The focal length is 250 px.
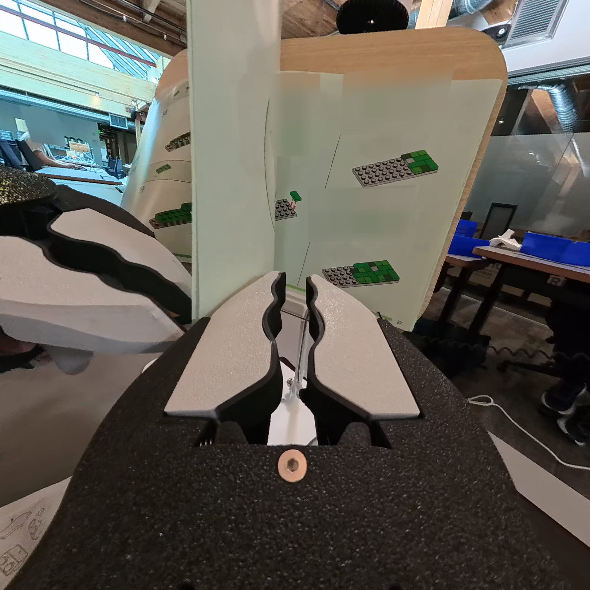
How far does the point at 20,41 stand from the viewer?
13.231ft

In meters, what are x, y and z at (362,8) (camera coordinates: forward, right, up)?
(1.345, 0.365, 1.558)

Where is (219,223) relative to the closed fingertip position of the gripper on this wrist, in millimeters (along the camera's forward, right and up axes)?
(-48, -29, 17)

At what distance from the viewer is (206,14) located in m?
0.077

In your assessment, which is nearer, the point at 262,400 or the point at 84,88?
the point at 262,400

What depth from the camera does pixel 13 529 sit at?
17.1 cm

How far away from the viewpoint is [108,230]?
0.393 ft

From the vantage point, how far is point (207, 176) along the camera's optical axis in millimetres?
87

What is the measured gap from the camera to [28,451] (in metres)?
0.225

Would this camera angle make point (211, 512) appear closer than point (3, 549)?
Yes

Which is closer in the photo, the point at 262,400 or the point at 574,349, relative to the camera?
the point at 262,400

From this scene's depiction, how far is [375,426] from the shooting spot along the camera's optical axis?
0.061m

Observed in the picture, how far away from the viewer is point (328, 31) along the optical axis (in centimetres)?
407.6

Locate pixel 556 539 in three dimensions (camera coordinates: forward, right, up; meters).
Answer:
(0.224, 0.236, -0.221)

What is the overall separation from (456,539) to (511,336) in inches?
119.91

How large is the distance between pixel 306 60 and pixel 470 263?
1.412 m

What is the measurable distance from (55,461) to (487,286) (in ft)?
12.727

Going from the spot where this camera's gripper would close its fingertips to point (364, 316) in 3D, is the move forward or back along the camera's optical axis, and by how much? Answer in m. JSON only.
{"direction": "back", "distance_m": 0.048}

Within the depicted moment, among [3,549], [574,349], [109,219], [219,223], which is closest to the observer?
[219,223]

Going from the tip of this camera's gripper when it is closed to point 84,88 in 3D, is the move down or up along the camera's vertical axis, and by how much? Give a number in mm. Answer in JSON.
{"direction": "up", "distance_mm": 3880}

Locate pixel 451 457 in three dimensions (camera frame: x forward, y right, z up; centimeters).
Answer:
(5.5, 3.5, -3.6)

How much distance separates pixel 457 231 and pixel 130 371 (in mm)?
1860

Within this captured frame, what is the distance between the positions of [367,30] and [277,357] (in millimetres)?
2167

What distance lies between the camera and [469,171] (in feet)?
0.578

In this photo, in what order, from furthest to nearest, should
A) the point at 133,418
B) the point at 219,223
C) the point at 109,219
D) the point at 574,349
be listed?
the point at 574,349, the point at 109,219, the point at 219,223, the point at 133,418

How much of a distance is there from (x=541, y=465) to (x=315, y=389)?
1683 mm

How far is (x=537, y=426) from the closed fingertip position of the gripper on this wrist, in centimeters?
188.2
